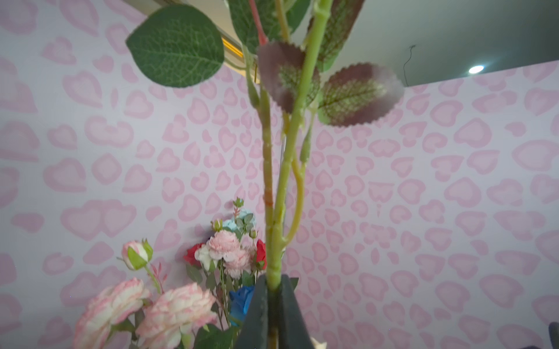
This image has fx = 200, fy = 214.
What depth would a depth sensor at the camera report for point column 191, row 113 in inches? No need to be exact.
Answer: 22 inches
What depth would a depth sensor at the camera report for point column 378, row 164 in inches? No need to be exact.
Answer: 26 inches
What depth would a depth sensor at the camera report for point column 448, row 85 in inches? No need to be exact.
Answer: 22 inches
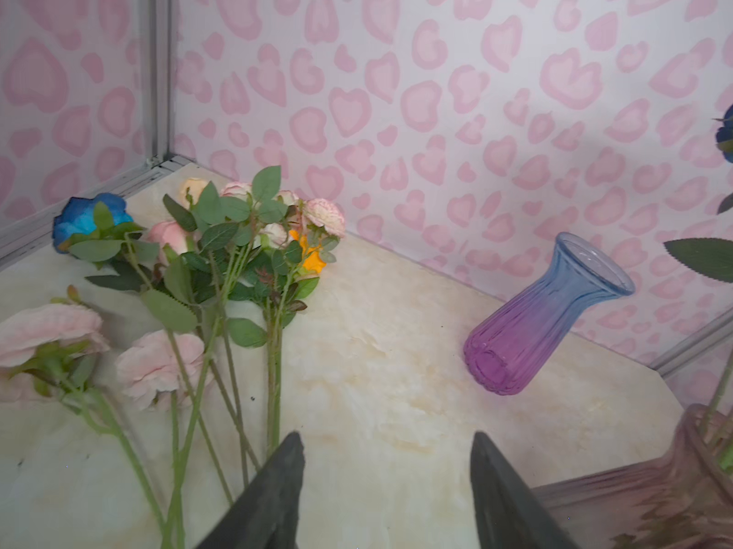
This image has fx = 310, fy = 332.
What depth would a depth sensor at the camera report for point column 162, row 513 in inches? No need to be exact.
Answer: 9 inches
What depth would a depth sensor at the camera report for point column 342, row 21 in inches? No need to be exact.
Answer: 18 inches
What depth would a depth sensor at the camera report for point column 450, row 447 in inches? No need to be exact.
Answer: 14 inches
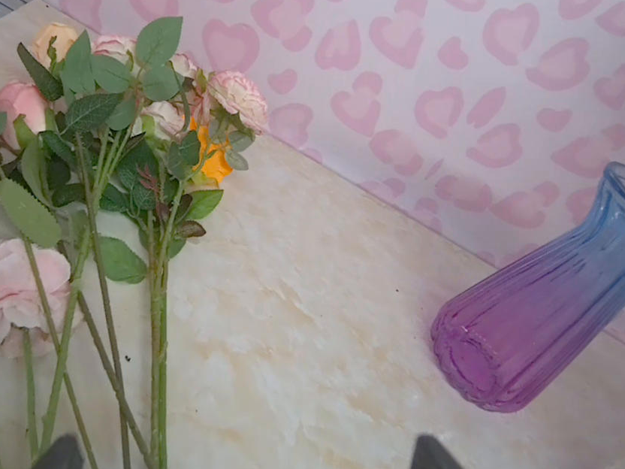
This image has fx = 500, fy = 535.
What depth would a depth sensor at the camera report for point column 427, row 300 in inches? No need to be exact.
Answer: 23 inches
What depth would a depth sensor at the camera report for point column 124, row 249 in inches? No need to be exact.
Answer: 15 inches
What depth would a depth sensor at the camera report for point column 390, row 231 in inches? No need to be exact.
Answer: 25 inches
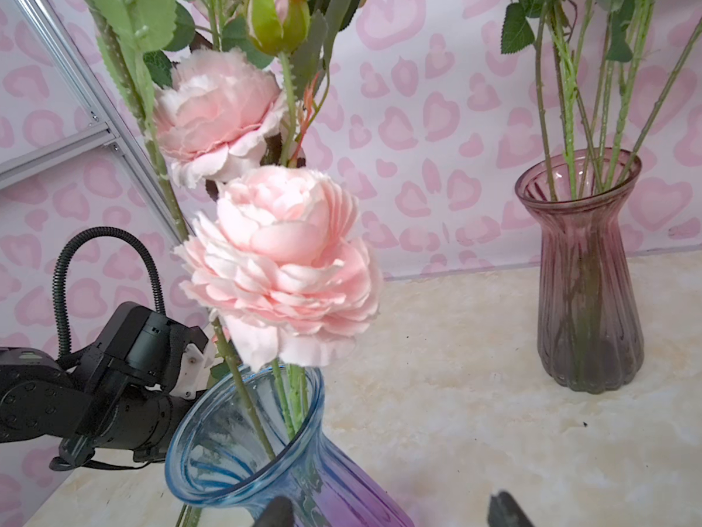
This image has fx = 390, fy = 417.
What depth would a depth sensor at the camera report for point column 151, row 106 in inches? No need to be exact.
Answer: 7 inches
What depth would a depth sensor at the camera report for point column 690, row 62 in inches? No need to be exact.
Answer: 17 inches
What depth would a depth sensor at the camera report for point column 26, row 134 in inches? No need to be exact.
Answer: 29 inches
